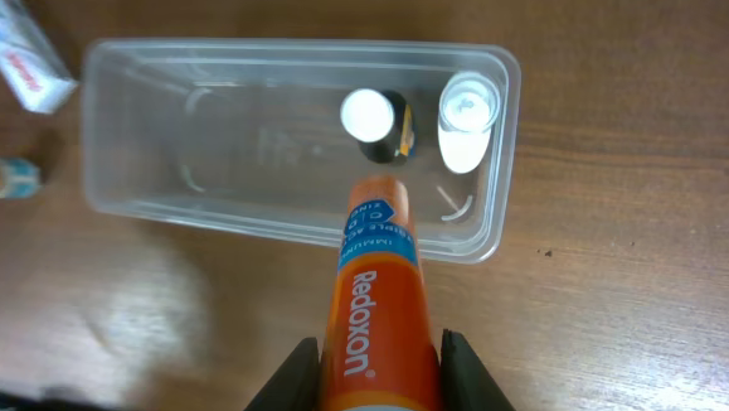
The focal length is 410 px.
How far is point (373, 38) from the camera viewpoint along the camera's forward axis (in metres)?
0.361

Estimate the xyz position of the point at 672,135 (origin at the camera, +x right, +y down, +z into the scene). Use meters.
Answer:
(0.235, -0.053, 0.309)

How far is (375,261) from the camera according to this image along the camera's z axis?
0.345 ft

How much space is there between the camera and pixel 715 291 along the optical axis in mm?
309

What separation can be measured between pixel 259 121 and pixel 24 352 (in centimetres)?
41.5

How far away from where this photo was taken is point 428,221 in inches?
14.12

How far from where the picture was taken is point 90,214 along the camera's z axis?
449mm

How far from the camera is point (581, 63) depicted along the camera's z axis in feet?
1.055

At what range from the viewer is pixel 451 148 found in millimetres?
254

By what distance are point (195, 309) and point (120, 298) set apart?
9.7 centimetres

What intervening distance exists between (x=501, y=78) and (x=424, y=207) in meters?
0.141

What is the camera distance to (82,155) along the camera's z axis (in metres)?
0.446

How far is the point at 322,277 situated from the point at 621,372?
0.264m

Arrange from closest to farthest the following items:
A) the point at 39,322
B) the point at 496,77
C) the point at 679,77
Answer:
the point at 496,77 < the point at 679,77 < the point at 39,322

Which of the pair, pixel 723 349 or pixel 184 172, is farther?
pixel 184 172

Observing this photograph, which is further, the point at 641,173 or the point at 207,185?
the point at 207,185

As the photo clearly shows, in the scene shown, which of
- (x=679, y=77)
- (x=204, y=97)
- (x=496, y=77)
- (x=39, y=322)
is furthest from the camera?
(x=39, y=322)

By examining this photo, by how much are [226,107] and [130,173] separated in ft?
0.349

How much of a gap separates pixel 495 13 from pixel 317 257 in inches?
10.30

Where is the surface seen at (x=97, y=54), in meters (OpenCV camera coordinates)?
(-0.206, -0.116, 0.313)

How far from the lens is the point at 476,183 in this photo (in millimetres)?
346

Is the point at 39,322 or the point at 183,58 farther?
the point at 39,322

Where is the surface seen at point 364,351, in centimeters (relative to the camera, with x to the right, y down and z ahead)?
(0.0, 2.9, 8.1)
